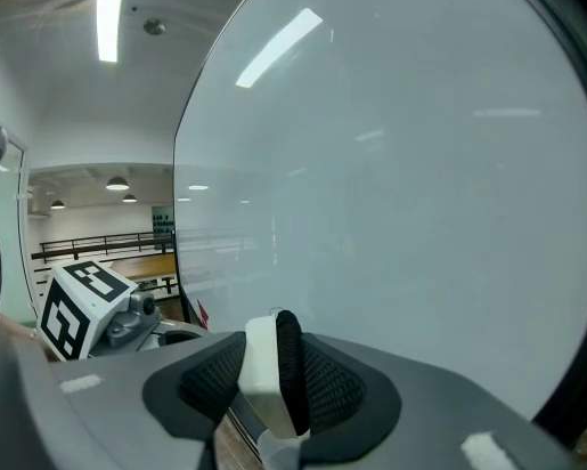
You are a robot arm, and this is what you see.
### Could you estimate how far the surface at (166,340) is from the camera?
124 millimetres, roughly.

### which one closer to camera, the surface at (236,116) or the surface at (122,196)?
That's the surface at (236,116).

### Say how far the surface at (236,116) is from the surface at (122,196).
Roughly 5324 millimetres.

### At what distance from the camera does the surface at (367,324) appear?
Its depth is about 114 millimetres.

### Measured from the camera, is the surface at (182,173) farther than the surface at (255,257)? True or false?
true

